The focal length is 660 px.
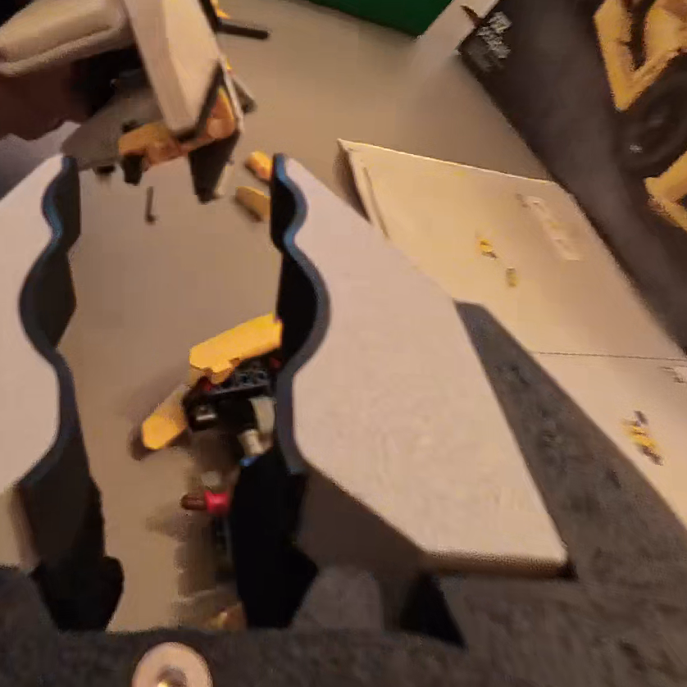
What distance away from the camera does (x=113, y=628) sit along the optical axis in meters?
0.20

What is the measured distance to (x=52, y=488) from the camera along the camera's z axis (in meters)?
0.07

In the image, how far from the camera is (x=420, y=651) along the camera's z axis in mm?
59

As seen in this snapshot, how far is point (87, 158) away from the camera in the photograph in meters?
0.18

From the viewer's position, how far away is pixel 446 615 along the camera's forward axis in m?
0.07

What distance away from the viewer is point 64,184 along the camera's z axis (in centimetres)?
11.1
